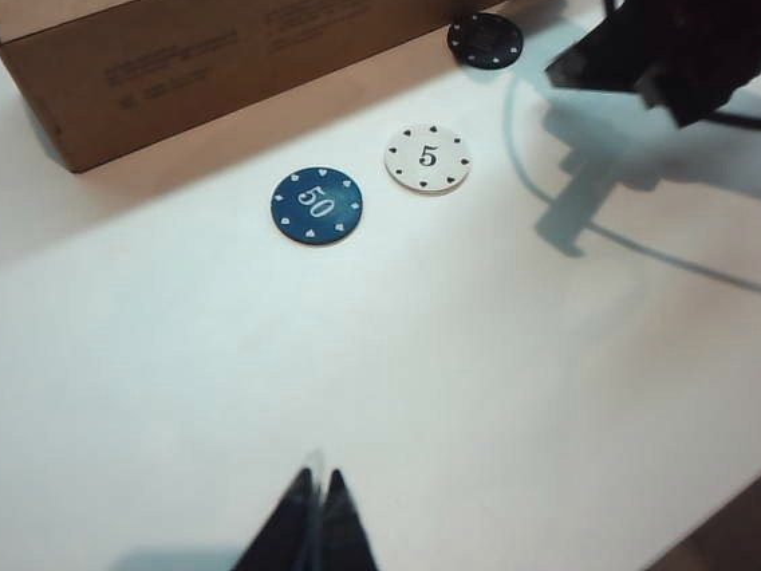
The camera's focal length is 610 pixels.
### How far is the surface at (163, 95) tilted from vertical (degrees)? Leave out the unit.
2

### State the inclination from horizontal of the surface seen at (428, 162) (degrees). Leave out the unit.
1

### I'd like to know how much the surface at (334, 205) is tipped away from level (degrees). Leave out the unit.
1

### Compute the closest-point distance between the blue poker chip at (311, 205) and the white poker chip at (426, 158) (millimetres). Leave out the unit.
17

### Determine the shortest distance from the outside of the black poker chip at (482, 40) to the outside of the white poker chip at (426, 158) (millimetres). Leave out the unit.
46

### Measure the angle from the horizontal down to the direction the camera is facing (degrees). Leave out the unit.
62

